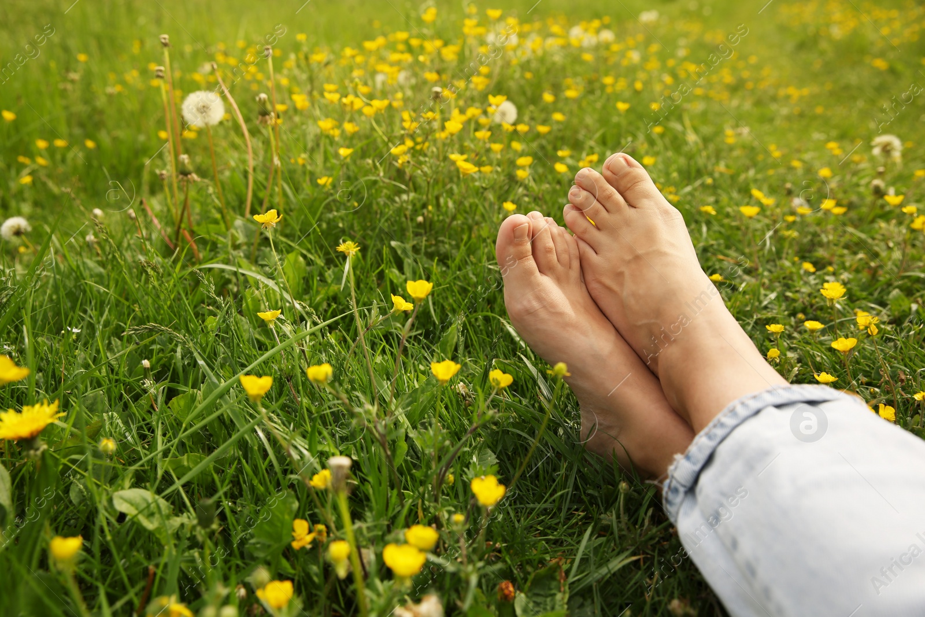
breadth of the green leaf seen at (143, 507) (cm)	2.3
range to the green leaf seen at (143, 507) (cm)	50.1
